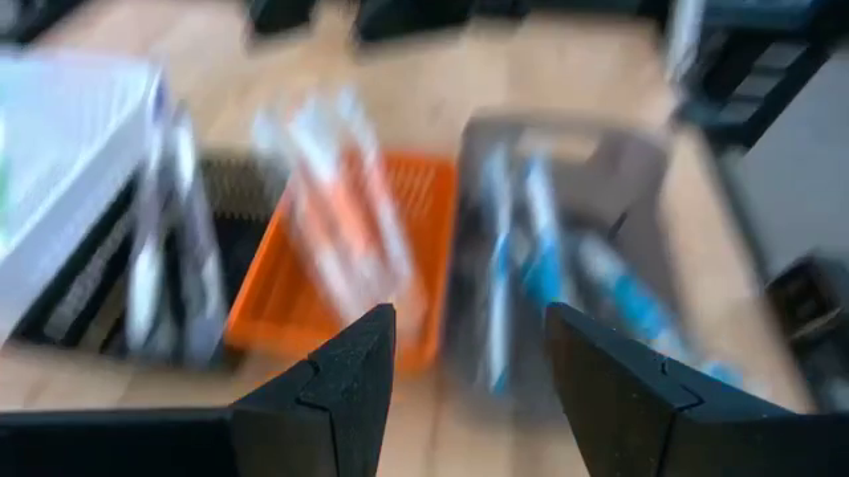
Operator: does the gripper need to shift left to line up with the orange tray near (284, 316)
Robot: yes
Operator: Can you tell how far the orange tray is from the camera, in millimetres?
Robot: 276mm
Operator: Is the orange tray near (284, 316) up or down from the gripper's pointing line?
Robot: down
